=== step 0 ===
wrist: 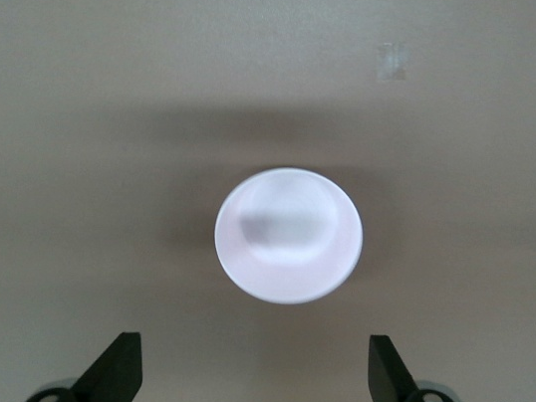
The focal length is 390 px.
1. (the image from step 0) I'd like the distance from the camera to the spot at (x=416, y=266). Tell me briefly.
Around 37cm.
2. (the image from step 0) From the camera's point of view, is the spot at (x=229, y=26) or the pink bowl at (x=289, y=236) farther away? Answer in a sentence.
The more distant is the pink bowl at (x=289, y=236).
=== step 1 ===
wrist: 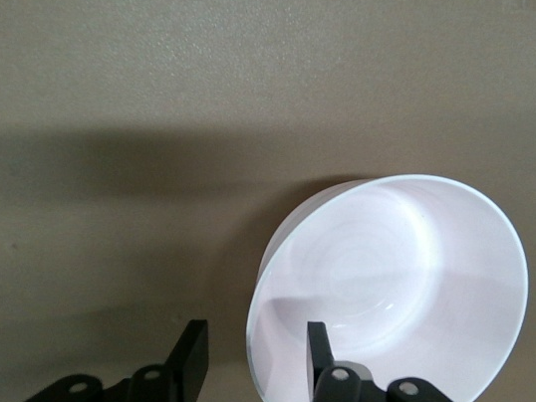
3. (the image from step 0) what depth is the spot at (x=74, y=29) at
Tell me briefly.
About 31cm.
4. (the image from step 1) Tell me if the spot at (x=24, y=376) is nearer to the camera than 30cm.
Yes.
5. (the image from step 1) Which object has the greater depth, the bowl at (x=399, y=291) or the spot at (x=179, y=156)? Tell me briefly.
Probably the bowl at (x=399, y=291).
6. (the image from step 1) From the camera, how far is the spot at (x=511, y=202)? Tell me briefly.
Roughly 20cm.
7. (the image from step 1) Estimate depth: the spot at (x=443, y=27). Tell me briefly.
About 17cm from the camera.
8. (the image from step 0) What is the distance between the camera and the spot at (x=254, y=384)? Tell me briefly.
42cm or so.
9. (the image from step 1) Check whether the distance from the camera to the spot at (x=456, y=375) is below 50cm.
Yes.
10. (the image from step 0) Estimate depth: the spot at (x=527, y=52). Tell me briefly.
30cm from the camera.
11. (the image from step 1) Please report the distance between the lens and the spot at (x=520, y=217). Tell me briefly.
Estimated at 20cm.
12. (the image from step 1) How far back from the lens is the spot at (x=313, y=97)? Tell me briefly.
17cm.
